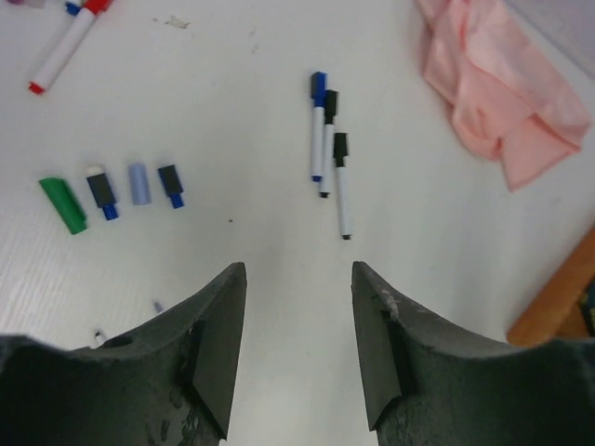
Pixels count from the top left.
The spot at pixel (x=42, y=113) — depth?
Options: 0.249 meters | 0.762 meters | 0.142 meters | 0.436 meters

0.249 meters

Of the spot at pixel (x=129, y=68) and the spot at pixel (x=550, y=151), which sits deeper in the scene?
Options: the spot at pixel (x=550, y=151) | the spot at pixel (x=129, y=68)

the spot at pixel (x=550, y=151)

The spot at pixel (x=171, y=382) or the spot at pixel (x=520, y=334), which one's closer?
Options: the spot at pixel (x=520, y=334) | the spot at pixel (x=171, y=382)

the spot at pixel (x=171, y=382)

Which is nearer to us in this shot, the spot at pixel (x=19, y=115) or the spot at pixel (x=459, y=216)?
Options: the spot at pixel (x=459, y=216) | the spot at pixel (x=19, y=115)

the spot at pixel (x=19, y=115)

